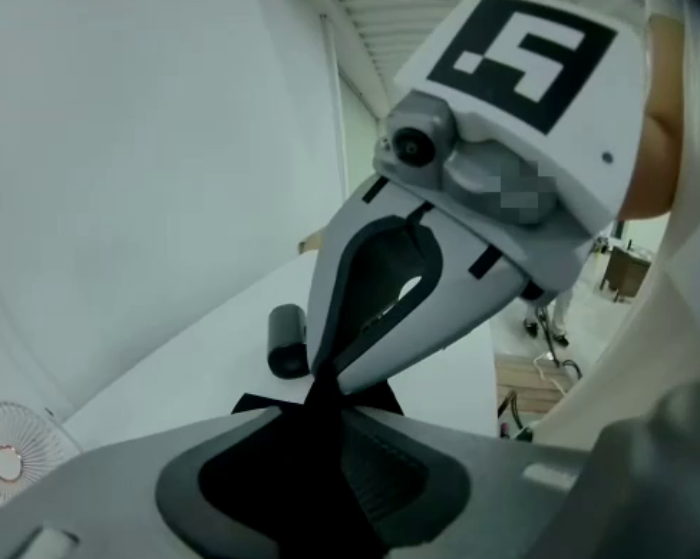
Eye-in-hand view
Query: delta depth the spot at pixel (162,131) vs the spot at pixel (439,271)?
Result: 264 mm
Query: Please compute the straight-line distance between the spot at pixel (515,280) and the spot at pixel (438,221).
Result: 48 mm
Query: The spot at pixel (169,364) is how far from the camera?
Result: 307 mm
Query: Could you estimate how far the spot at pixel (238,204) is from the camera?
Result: 671 mm
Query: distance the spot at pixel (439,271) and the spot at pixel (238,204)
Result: 749 mm
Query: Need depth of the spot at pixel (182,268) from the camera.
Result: 478 mm
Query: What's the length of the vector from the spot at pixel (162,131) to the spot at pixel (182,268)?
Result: 372 mm
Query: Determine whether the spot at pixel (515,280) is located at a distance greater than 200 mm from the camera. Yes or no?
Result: no
